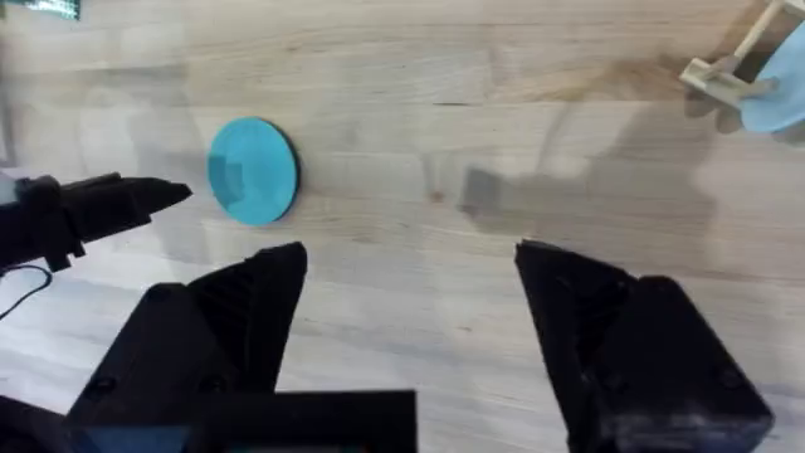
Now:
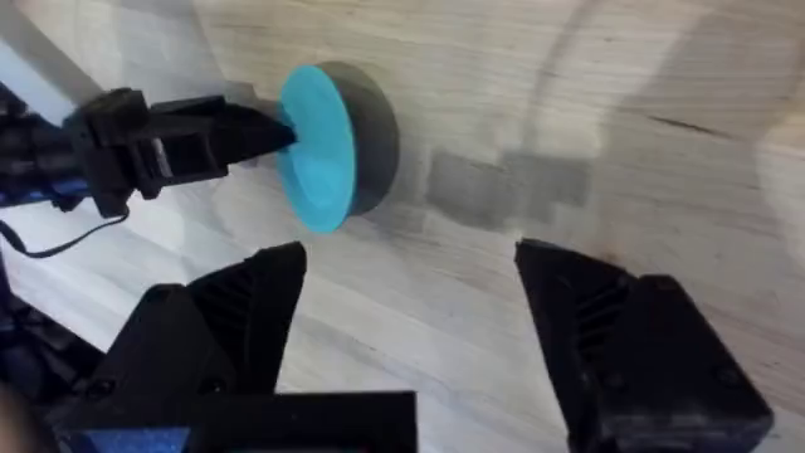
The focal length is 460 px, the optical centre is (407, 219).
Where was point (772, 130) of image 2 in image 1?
[495, 97]
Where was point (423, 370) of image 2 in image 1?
[345, 324]
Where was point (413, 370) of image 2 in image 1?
[338, 327]
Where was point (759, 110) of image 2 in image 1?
[485, 88]
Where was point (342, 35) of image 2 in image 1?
[258, 96]
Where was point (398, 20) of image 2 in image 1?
[290, 80]
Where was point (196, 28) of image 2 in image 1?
[159, 111]
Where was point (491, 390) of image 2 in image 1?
[393, 322]
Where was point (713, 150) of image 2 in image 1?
[472, 115]
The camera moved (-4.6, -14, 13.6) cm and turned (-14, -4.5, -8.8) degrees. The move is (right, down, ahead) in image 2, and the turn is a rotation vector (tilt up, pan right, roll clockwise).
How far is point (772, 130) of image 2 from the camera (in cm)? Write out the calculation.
In image 1: (495, 97)
Lens distortion: small
Without the rotation = (495, 97) rotated by (14, 4.5, 8.8) degrees = (573, -18)
Parallax in x = 573 − 772 = -199 px
Pixels from centre = 573 − 407 = 166 px
Depth = (focal length × move right − pixels from centre × move ahead) / parallax = (460 × (-4.6) − 166 × 13.6) / (-199) = (-2116 − 2257.6) / (-199) = -4373.6 / (-199) = 22.0 cm
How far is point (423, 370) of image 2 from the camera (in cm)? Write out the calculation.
In image 1: (345, 324)
Lens distortion: small
Without the rotation = (345, 324) rotated by (14, 4.5, 8.8) degrees = (376, 202)
Parallax in y = 202 − 370 = -168 px
Pixels from centre = 202 − 219 = -17 px
Depth = (focal length × move down − pixels from centre × move ahead) / parallax = (460 × (-14) − (-17) × 13.6) / (-168) = (-6440 − (-231.2)) / (-168) = -6208.8 / (-168) = 37.0 cm
